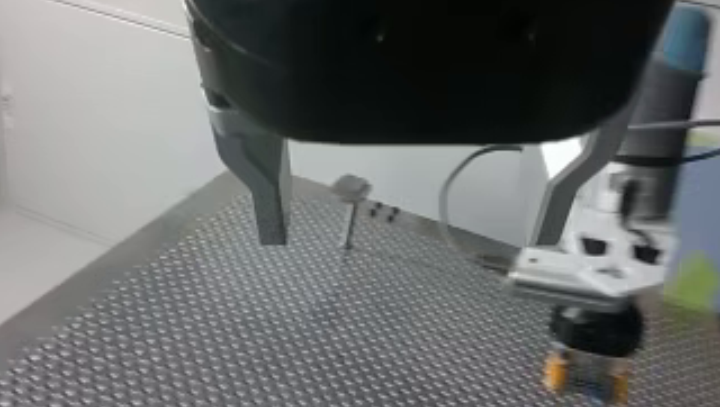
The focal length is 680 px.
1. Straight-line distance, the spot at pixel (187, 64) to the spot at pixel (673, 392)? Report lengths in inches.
About 50.8 in
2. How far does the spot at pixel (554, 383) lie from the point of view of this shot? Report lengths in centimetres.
About 59.5 cm
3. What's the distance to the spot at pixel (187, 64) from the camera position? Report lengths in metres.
About 1.667 m
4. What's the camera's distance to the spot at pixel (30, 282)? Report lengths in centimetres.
About 186.4 cm
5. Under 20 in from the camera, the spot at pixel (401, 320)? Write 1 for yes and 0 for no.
0
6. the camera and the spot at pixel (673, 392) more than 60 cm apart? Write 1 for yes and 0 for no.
1
